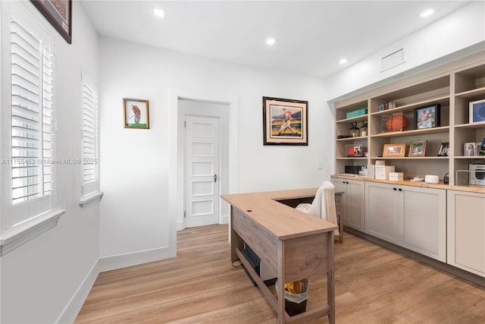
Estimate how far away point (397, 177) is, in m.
2.861
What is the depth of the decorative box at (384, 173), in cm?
300.0
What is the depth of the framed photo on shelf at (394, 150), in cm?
298.6
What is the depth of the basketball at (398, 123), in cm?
297.0
